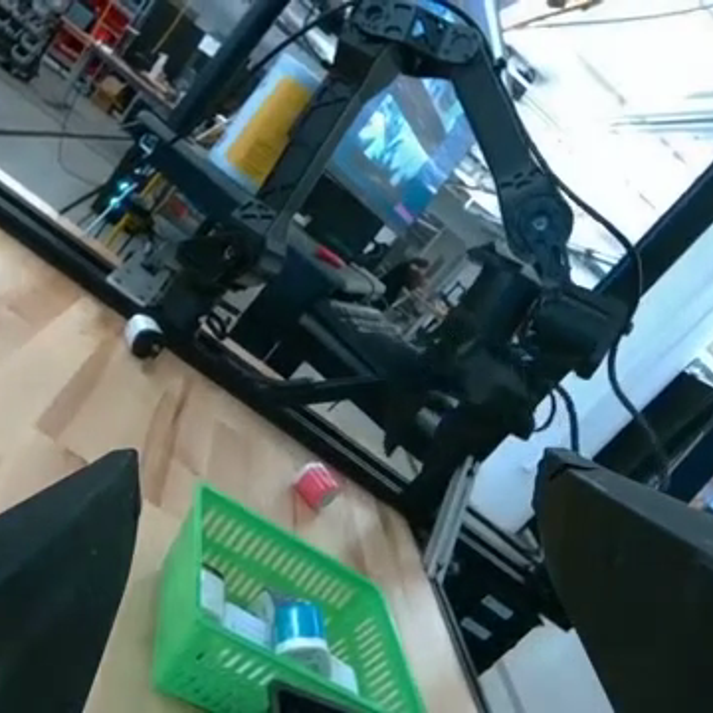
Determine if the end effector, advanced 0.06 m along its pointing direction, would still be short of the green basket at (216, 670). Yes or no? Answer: Yes
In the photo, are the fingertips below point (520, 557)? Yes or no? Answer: No.
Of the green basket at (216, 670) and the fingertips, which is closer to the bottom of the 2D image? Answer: The green basket at (216, 670) is nearer the bottom of the 2D image than the fingertips.
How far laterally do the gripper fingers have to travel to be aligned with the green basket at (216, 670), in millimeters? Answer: 41 mm to the left, approximately.
